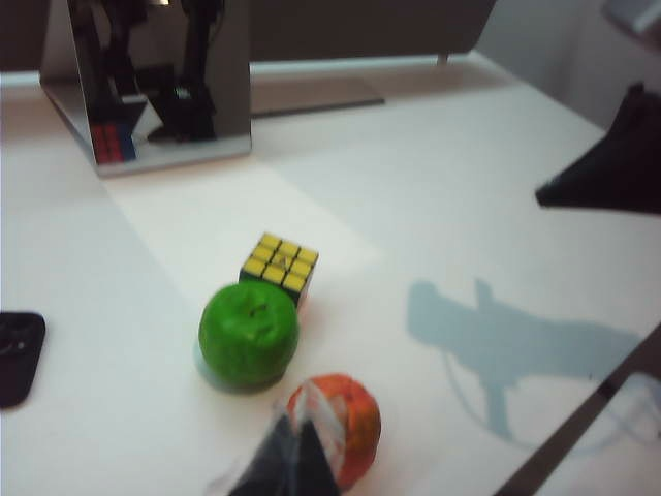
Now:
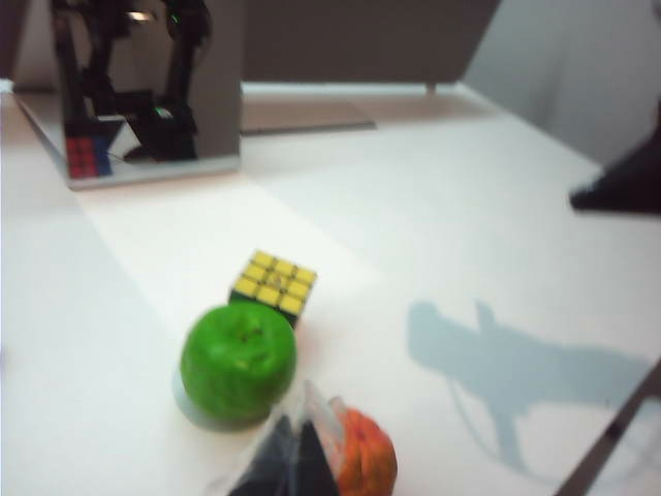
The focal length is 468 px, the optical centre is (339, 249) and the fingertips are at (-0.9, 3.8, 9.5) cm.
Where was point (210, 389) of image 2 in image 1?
[223, 356]
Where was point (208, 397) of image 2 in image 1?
[222, 363]
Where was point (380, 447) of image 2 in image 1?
[366, 408]
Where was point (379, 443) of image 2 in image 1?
[365, 404]
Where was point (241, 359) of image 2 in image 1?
[249, 331]
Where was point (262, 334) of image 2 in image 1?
[267, 309]
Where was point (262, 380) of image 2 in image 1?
[268, 349]
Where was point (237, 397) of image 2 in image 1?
[246, 363]
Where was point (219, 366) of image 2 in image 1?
[231, 337]
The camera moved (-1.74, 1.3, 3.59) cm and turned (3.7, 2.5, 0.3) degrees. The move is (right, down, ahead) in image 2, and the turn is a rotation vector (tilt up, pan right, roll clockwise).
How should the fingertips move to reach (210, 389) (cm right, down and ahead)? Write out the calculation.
Same point in image 1: (223, 356)
Lens distortion: small, but the parallax is too slight for a reliable depth
Estimated depth ≈ 29.8 cm
Right of the camera = (x − centre x) × depth / focal length = (210 − 339) × 29.8 / 468 = -8.2 cm
Down from the camera = (y − centre y) × depth / focal length = (389 − 249) × 29.8 / 468 = 8.9 cm
Offset = (right, down, depth) − fingertips = (-8.2, 8.9, 29.8) − (-0.9, 3.8, 9.5) = (-7.3, 5.1, 20.3) cm
Between the fingers? no
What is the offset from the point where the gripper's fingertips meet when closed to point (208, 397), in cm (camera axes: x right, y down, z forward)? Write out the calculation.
Same point in image 1: (222, 363)
Lens distortion: small, but the parallax is too slight for a reliable depth
Estimated depth ≈ 30.2 cm
Right of the camera = (x − centre x) × depth / focal length = (208 − 339) × 30.2 / 468 = -8.5 cm
Down from the camera = (y − centre y) × depth / focal length = (397 − 249) × 30.2 / 468 = 9.6 cm
Offset = (right, down, depth) − fingertips = (-8.5, 9.6, 30.2) − (-0.9, 3.8, 9.5) = (-7.6, 5.8, 20.7) cm
Between the fingers? no
